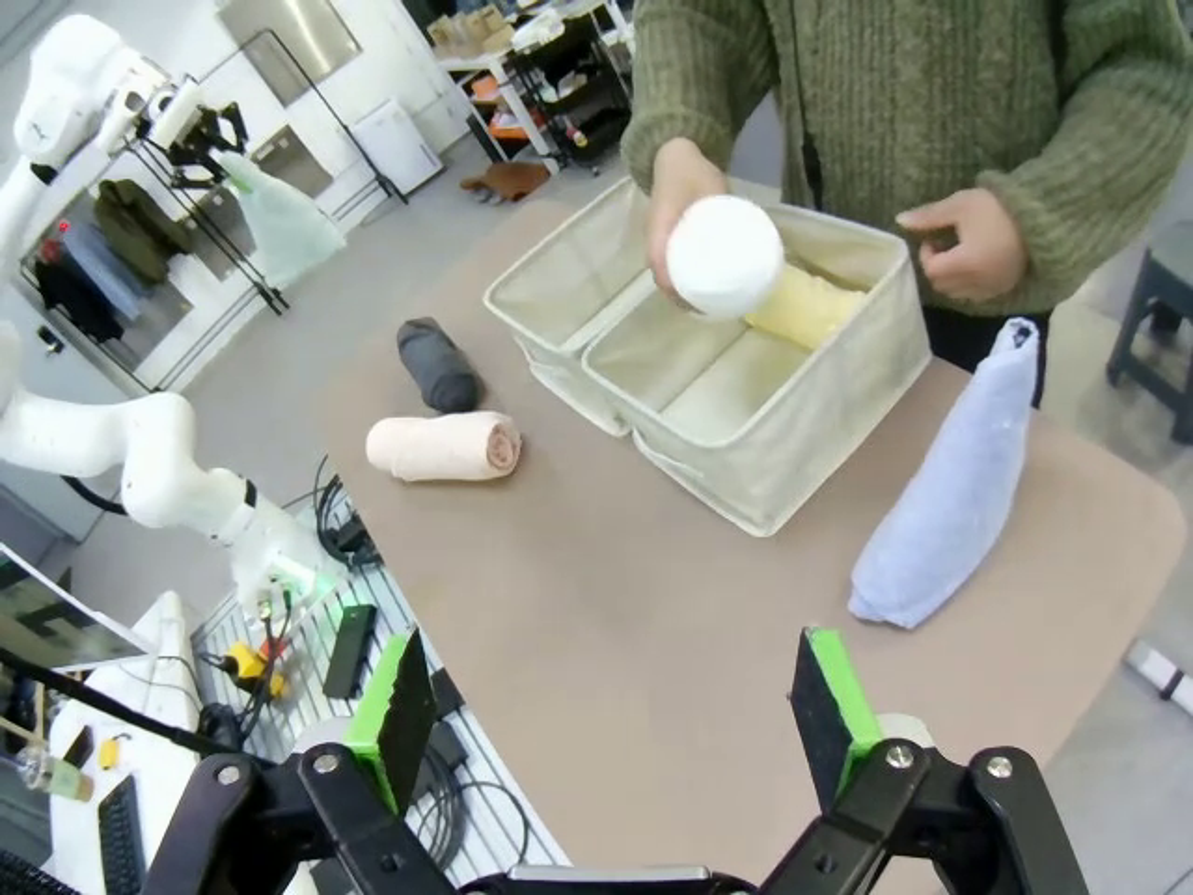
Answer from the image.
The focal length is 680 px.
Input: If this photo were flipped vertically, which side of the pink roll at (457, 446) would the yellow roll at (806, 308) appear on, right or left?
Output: right
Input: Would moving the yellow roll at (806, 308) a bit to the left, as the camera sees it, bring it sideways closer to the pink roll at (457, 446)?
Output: yes
